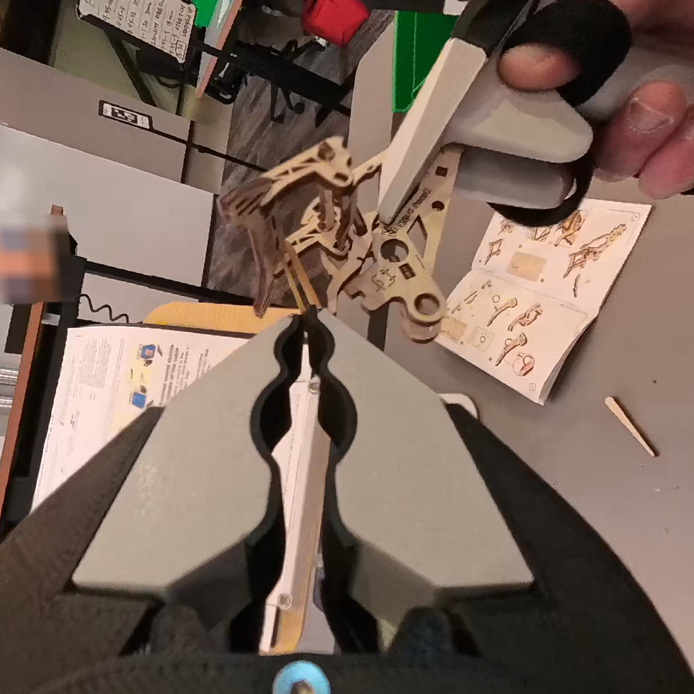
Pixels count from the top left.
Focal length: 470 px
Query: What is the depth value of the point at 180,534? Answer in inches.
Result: 2.6 in.
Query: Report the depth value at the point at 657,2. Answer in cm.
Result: 17.4 cm.
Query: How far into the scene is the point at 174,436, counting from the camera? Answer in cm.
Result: 8.4 cm.
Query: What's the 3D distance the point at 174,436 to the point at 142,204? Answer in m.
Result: 5.188 m.
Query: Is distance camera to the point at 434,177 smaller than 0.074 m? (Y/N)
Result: N.
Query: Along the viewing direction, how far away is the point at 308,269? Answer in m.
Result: 2.961 m.
